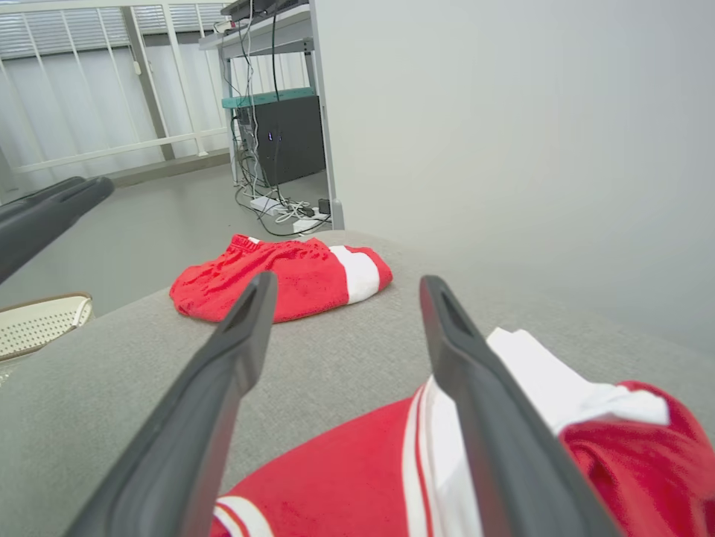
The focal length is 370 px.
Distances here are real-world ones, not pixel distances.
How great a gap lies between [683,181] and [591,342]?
331mm

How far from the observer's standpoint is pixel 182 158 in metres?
2.849

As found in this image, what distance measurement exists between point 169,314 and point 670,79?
0.683 meters

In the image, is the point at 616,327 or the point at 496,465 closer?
the point at 496,465

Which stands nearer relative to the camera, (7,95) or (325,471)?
(325,471)

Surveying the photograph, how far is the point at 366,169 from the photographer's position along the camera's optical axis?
0.979m

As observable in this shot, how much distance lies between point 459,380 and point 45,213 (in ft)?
0.673

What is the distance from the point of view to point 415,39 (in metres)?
0.712

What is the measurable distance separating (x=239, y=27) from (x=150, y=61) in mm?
1497

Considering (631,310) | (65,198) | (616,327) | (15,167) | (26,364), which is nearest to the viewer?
(65,198)

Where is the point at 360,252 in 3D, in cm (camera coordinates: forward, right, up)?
(44.1, 0.4, 2.0)

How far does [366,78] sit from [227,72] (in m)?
1.474

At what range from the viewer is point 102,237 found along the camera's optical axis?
1922mm

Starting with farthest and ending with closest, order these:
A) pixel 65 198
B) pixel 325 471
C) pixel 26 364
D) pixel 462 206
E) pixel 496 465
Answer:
pixel 462 206 → pixel 26 364 → pixel 325 471 → pixel 65 198 → pixel 496 465

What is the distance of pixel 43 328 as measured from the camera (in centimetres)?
97.2

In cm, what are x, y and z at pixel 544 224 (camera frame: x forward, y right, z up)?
(65.4, 33.3, 7.9)

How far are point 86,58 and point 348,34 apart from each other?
240.6cm

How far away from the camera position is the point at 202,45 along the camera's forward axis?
188.3cm

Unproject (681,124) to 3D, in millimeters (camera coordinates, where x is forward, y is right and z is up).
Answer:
(455, 416, 185)

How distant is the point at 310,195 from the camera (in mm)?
2024

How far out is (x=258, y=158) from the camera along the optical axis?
2.081 meters

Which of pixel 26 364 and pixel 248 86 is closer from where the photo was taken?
pixel 26 364

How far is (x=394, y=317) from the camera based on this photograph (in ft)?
1.206
